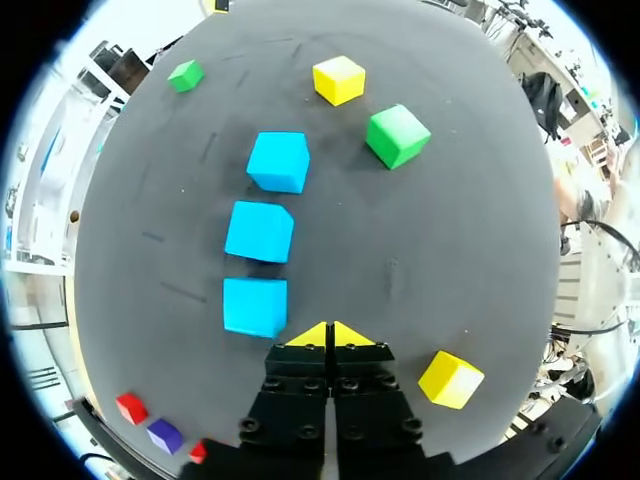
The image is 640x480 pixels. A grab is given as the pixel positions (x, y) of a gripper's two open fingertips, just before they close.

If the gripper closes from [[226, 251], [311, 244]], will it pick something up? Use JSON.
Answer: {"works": true}

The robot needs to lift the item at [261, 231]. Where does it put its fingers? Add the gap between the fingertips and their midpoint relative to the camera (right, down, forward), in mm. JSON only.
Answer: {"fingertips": [[218, 216], [326, 255]], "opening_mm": 80, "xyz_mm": [-40, -6, 129]}

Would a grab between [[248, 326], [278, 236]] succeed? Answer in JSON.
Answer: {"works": false, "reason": "blocked"}

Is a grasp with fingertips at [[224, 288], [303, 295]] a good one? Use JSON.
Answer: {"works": true}

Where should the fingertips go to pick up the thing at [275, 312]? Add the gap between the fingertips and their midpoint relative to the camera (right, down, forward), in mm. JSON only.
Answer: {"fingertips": [[216, 290], [314, 306]], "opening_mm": 68, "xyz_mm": [-43, 35, 125]}

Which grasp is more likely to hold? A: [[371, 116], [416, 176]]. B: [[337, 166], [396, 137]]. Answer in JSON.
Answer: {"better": "A", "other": "finger_hits_object"}

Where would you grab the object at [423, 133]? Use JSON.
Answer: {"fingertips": [[350, 163], [424, 125]]}

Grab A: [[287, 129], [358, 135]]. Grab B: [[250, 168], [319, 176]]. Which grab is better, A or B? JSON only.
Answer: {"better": "B", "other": "misses"}

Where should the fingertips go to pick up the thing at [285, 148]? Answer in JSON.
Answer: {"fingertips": [[244, 161], [329, 180]]}

